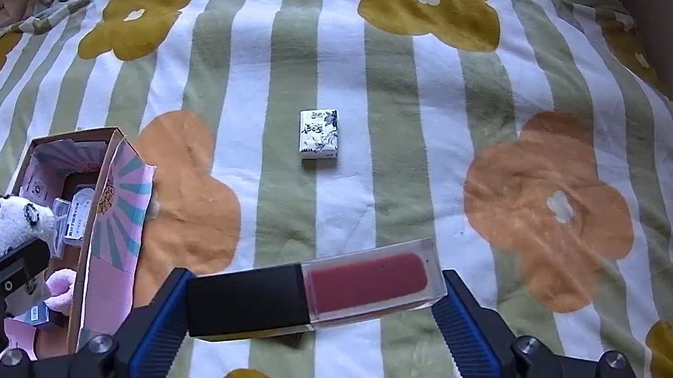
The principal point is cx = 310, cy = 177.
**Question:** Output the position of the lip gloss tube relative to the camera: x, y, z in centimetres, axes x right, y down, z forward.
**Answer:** [0.0, 3.3, 9.8]

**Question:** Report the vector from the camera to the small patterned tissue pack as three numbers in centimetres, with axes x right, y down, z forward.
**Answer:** [0.9, -5.6, 42.2]

